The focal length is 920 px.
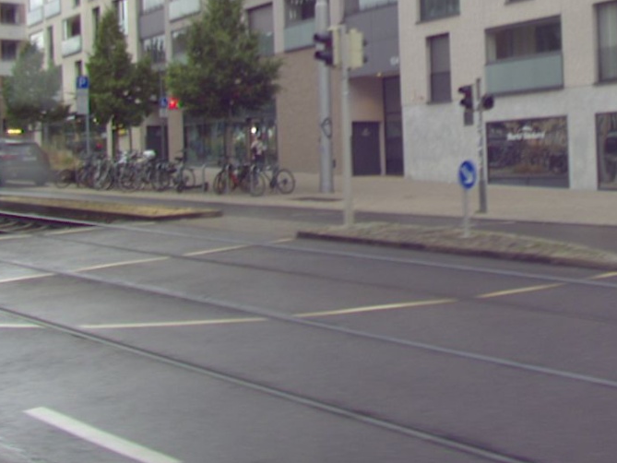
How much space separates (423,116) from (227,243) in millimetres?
18287

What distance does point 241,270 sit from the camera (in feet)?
40.2

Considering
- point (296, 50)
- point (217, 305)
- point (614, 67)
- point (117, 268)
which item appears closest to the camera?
point (217, 305)

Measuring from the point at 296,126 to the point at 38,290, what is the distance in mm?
28803

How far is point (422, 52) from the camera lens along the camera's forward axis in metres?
32.2

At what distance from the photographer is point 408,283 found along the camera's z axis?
34.5 feet

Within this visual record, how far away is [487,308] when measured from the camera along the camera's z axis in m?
8.94

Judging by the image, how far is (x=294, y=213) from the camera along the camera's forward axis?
78.0 ft

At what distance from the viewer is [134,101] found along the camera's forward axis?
3715cm

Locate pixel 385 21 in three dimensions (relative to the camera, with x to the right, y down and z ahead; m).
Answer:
(2.95, -7.69, 34.15)

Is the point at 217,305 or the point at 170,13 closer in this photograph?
the point at 217,305

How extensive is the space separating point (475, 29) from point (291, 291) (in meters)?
21.7

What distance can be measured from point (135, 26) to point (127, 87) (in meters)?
17.2

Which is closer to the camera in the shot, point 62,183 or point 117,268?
point 117,268

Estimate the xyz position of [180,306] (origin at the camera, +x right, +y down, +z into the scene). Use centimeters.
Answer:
(-129, 74, 975)

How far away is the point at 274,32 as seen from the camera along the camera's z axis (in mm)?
40661

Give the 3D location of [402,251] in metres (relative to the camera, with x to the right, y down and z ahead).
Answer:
(1.33, 0.26, 12.86)

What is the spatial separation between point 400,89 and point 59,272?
27466 millimetres

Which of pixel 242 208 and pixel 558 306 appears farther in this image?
pixel 242 208

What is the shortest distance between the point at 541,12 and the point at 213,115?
10.6 metres

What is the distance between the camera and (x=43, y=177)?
32.5m

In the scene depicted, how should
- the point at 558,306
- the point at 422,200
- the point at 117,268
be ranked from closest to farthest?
1. the point at 558,306
2. the point at 117,268
3. the point at 422,200

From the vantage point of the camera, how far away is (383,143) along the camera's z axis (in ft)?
124
